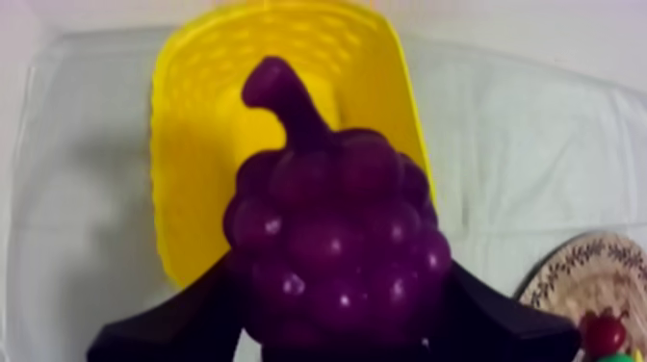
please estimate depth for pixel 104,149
~34.9 centimetres
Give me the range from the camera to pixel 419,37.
~39.8 centimetres
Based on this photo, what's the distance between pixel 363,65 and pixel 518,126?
~20.6 centimetres
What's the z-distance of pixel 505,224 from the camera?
~36.3 centimetres
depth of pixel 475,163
~37.3 centimetres
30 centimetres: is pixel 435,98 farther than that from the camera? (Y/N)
Y
